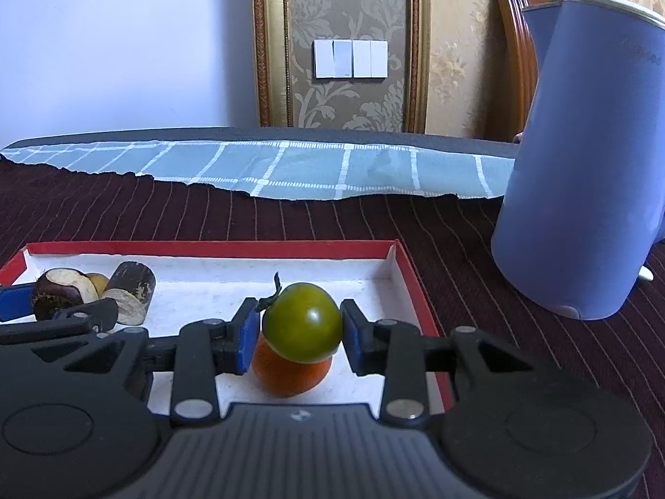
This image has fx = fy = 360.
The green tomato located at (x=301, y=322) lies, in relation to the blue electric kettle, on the left side of it in the image.
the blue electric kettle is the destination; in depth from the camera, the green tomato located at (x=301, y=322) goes farther
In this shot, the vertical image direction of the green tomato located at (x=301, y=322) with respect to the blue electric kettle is down.
